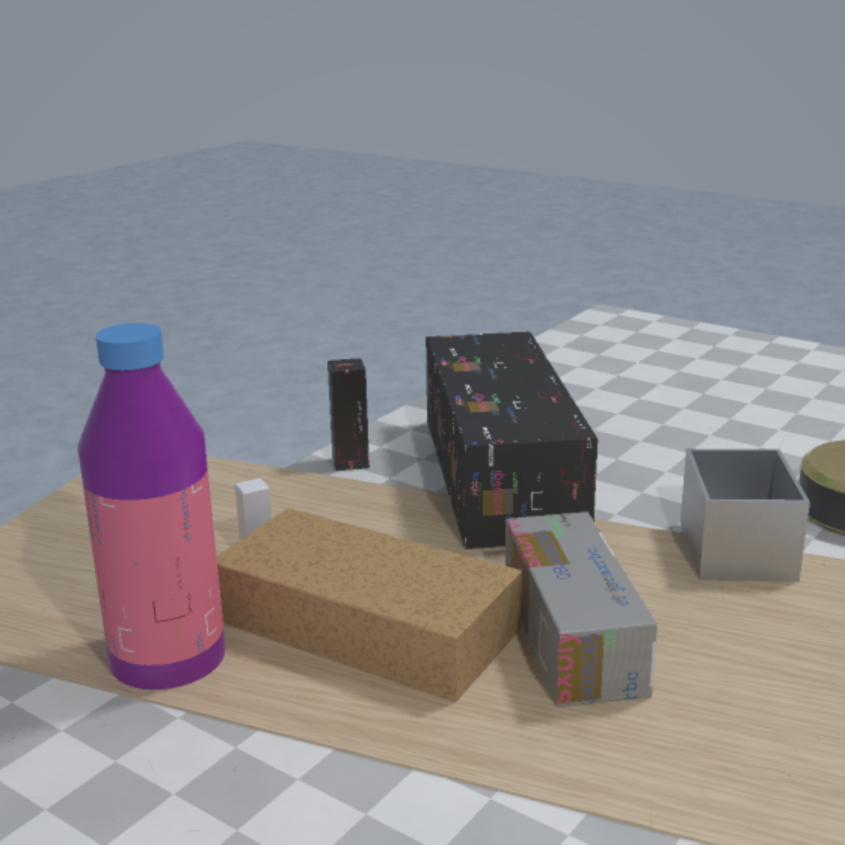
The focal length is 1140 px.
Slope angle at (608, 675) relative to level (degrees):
90 deg
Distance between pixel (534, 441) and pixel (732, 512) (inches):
4.7 in
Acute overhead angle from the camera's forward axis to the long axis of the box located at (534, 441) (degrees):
6 deg
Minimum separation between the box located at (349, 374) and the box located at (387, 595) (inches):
5.2 in
